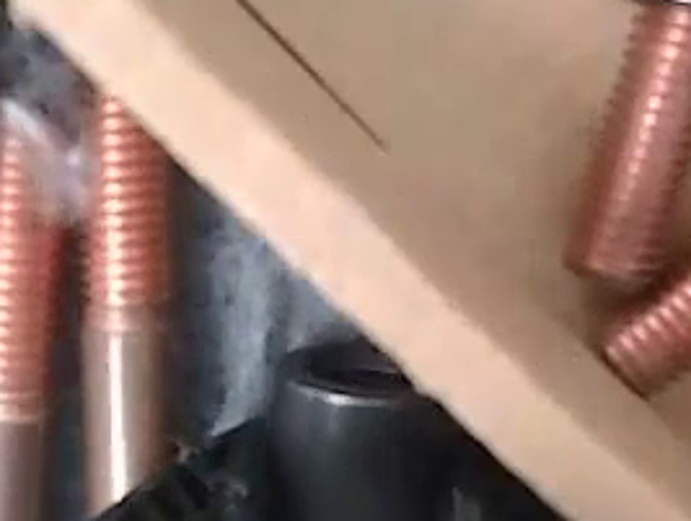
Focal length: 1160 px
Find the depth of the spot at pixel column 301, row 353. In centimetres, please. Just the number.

11.7

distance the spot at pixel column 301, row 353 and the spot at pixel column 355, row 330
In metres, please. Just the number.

0.007

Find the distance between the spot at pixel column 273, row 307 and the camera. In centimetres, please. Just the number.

12.1

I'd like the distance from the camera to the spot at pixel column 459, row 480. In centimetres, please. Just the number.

11.4

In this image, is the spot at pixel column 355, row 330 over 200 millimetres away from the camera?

Nope

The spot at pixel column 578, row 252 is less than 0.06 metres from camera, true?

Nope

